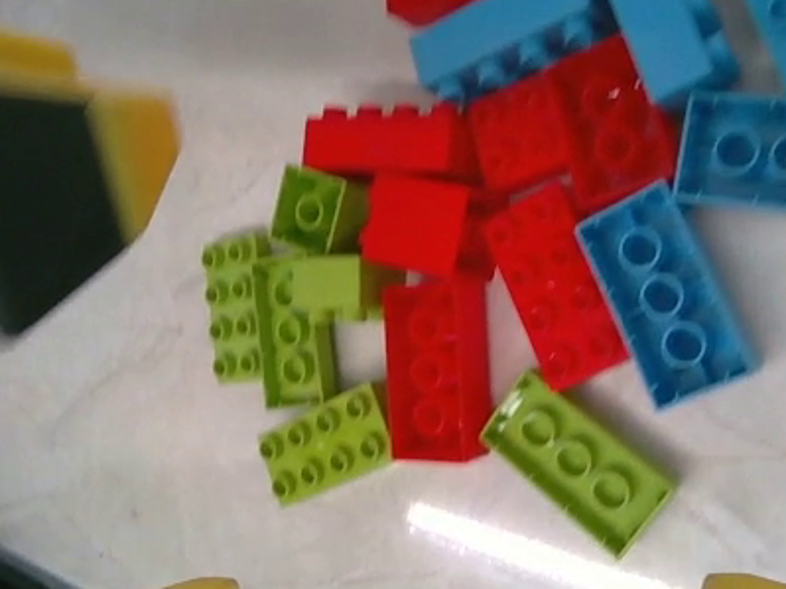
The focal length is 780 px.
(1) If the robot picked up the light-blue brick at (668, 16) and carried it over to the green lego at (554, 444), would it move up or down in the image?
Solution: Down
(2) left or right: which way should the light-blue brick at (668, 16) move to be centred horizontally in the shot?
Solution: Left
